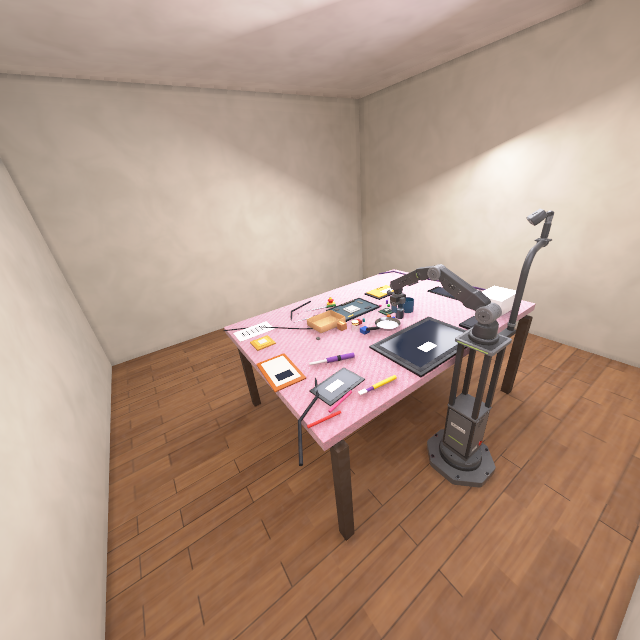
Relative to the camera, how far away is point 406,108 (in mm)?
3313

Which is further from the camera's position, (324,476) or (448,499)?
(324,476)

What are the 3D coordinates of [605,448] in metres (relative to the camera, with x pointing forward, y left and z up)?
(1.756, -1.826, -0.822)

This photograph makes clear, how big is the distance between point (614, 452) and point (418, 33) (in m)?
3.31

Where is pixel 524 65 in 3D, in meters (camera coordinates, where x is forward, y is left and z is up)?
(2.346, -1.748, 2.175)

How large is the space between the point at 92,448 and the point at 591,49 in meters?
4.53

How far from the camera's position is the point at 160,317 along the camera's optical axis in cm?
330.9

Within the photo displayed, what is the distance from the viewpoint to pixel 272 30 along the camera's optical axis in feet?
6.28

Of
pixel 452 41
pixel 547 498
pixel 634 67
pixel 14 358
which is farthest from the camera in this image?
pixel 452 41

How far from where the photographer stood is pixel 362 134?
13.029 ft

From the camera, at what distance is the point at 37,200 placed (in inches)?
95.82

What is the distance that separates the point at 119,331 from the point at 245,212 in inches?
79.92

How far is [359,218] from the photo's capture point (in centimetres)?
451.6

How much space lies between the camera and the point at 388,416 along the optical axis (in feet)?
7.05

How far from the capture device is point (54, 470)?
1313 mm

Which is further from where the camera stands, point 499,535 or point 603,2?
point 603,2

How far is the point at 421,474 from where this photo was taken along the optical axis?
171.6 centimetres

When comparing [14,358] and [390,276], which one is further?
[390,276]

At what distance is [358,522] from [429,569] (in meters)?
0.38

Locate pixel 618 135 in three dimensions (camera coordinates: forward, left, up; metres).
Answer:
(2.051, -2.231, 1.379)

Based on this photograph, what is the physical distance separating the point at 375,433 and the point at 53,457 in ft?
6.07

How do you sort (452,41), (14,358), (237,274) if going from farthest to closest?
(237,274) → (452,41) → (14,358)

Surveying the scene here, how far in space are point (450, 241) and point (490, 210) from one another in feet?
1.81
